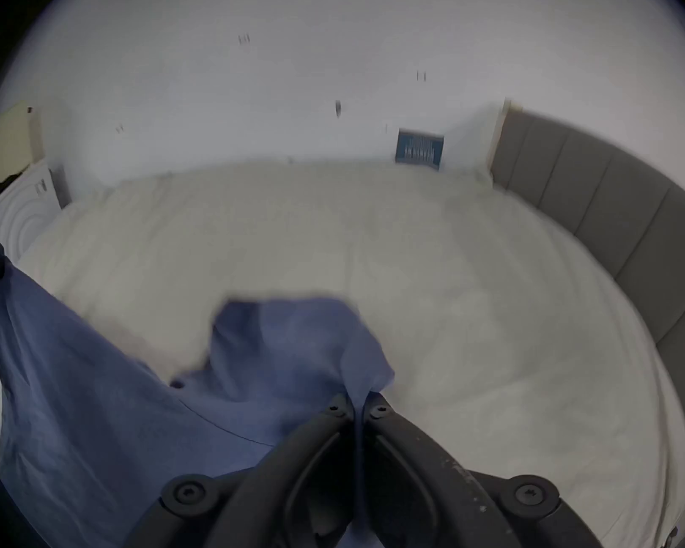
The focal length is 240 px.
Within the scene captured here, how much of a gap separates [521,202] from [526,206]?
0.031 m

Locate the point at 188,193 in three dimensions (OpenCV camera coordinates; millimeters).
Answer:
(-403, -213, 529)

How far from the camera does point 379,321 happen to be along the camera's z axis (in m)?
0.245

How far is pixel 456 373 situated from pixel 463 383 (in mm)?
12

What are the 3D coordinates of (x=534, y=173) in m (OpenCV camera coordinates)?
(0.524, -0.293, 0.488)

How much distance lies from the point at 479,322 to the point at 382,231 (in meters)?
0.207

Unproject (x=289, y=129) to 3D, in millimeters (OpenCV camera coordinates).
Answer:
(-198, -516, 754)

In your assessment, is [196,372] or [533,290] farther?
[533,290]

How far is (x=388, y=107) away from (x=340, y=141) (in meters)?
0.211

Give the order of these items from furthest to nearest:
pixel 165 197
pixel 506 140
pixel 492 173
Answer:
pixel 492 173, pixel 506 140, pixel 165 197

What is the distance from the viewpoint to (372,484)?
71 mm

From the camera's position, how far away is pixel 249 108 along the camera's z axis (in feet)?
2.272

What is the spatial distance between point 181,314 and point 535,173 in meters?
0.829

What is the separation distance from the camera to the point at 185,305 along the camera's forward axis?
9.99 inches

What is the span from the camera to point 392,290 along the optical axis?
279mm

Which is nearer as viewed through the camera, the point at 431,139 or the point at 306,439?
the point at 306,439

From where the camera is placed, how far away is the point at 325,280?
0.290 metres

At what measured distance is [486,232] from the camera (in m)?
0.398

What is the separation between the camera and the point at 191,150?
2.499 feet

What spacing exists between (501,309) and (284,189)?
19.13 inches

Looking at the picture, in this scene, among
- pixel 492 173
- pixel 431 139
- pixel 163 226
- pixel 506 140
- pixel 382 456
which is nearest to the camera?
pixel 382 456

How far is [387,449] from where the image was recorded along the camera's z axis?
6.2 centimetres

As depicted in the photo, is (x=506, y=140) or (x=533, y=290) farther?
(x=506, y=140)
